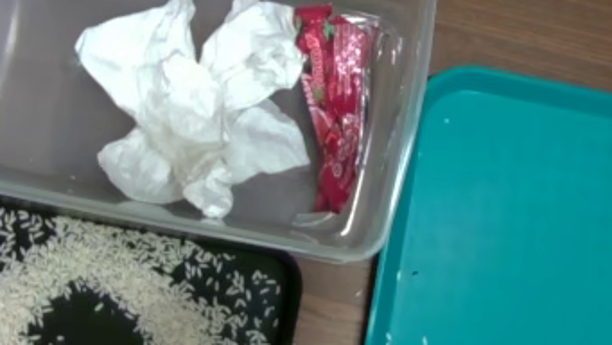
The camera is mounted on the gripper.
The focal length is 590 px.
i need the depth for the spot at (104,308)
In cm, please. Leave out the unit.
39.3

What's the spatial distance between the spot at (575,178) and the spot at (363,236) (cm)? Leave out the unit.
16.7

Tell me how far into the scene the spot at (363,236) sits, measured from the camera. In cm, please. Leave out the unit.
37.7

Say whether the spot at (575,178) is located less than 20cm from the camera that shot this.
No.

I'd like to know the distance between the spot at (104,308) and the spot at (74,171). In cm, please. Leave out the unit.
9.2

